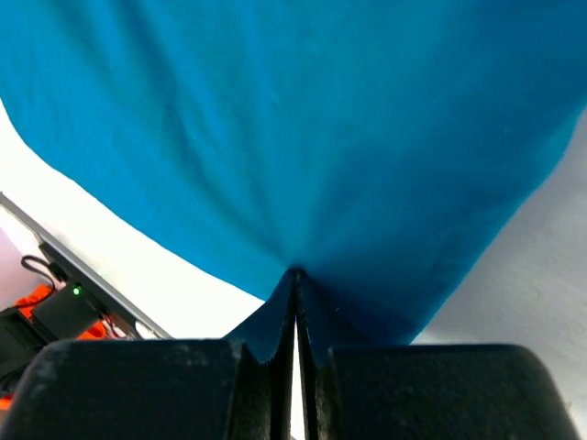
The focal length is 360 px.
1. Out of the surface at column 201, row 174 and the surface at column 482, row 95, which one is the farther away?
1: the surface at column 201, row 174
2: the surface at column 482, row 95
1
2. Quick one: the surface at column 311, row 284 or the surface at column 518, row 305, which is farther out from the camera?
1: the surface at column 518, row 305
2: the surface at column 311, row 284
2
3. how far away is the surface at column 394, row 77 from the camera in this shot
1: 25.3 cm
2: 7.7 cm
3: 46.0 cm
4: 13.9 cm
2
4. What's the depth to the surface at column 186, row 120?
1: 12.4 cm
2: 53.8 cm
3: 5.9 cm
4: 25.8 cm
1
